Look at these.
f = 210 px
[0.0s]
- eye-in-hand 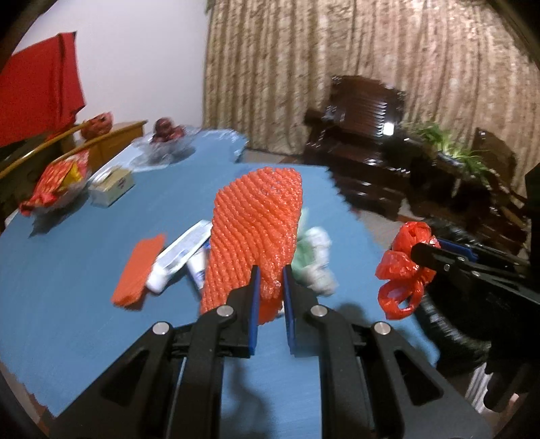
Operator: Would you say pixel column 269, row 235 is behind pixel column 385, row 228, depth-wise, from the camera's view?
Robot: No.
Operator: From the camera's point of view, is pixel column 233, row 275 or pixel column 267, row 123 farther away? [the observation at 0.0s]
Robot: Pixel column 267, row 123.
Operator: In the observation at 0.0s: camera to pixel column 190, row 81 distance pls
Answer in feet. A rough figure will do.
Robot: 6 ft.
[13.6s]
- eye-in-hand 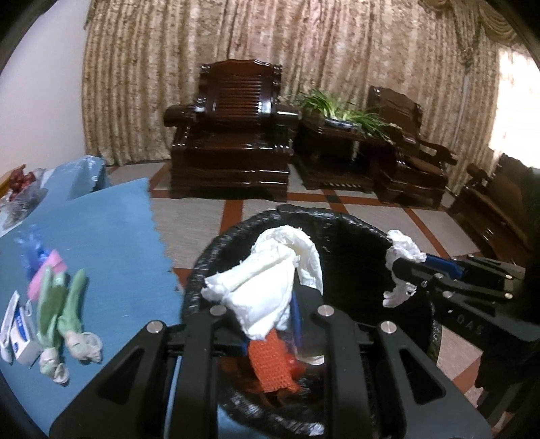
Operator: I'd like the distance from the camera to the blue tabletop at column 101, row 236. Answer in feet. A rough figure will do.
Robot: 1 ft.
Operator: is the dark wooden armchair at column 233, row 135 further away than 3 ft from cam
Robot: Yes.
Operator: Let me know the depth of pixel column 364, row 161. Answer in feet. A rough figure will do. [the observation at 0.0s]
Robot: 4 ft.
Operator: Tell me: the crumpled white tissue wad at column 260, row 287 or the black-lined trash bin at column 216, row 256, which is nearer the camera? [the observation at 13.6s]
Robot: The crumpled white tissue wad.
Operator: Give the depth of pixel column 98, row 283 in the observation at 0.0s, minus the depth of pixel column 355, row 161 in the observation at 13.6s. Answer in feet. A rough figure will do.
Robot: -6 ft.
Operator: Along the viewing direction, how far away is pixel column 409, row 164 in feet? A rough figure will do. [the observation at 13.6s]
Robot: 4 ft.
